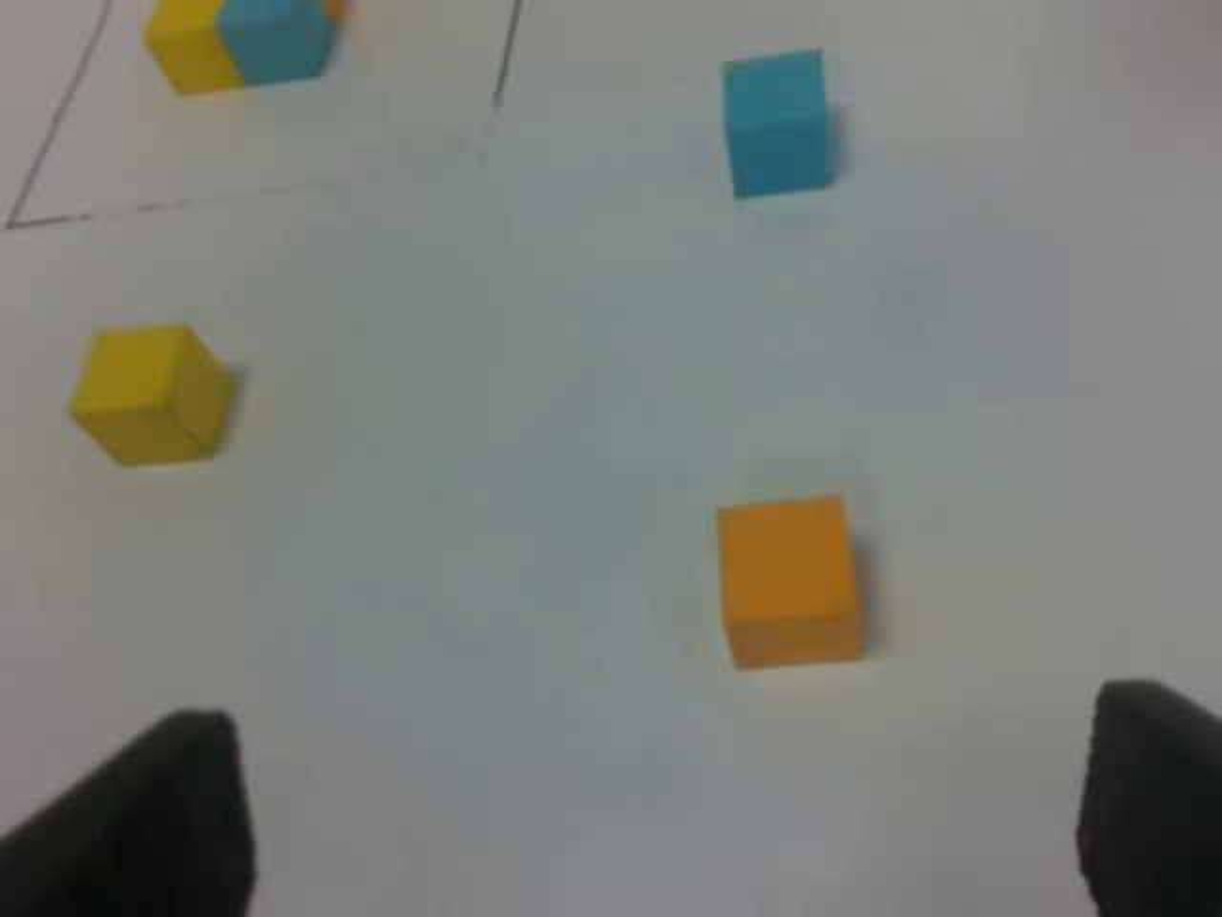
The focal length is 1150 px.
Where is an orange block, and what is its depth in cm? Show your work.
Location: (791, 610)
Endpoints: (782, 503), (795, 663)
Apparent span = sqrt((795 - 782)^2 + (663 - 503)^2) = 161 px
Actual span ≈ 5.0 cm
Distance from the camera = focal length * actual span / apparent span = 1150 * 5.0 / 161 = 35.7 cm
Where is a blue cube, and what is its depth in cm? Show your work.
Location: (778, 125)
Endpoints: (769, 58), (785, 192)
Apparent span = sqrt((785 - 769)^2 + (192 - 58)^2) = 135 px
Actual span ≈ 5.3 cm
Distance from the camera = focal length * actual span / apparent span = 1150 * 5.3 / 135 = 45.1 cm
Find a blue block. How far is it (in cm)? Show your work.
Location: (277, 39)
Endpoints: (224, 42), (331, 42)
Apparent span = 331 - 224 = 107 px
Actual span ≈ 5.3 cm
Distance from the camera = focal length * actual span / apparent span = 1150 * 5.3 / 107 = 57.0 cm
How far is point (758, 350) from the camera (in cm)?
44.0
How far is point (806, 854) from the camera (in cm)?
33.4
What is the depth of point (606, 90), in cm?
54.7
